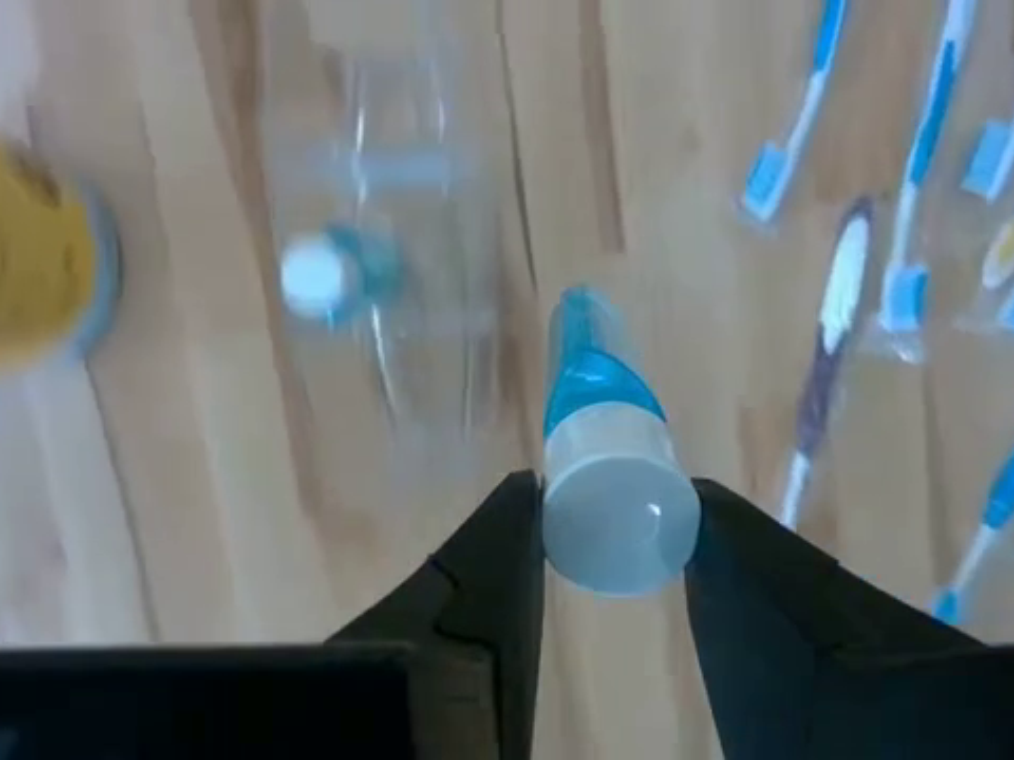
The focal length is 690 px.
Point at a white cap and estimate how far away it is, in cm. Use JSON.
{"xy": [620, 497], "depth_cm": 8.8}
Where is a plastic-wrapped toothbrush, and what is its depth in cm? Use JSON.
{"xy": [776, 167], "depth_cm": 30.0}
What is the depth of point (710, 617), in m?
0.09
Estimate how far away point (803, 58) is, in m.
0.30
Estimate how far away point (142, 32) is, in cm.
31.7
